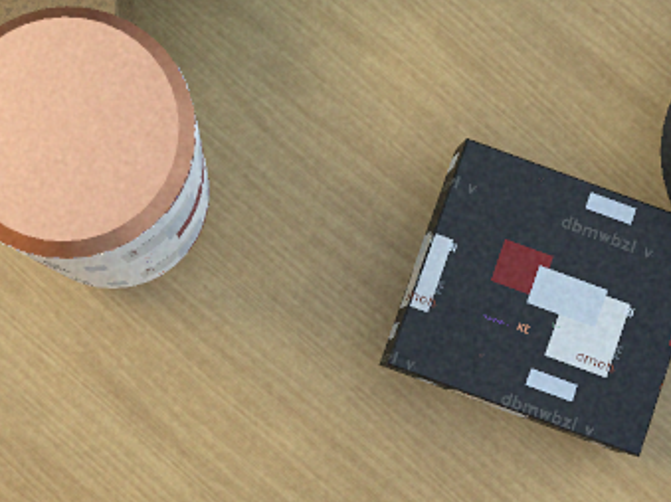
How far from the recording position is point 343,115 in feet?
1.483

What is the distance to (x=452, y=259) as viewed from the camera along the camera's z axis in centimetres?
42.3

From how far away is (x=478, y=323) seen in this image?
16.59 inches

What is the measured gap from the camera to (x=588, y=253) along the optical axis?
426 mm

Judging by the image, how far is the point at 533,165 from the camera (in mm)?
428

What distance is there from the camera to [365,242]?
1.471 feet

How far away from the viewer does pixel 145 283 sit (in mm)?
442

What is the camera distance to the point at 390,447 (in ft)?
1.450
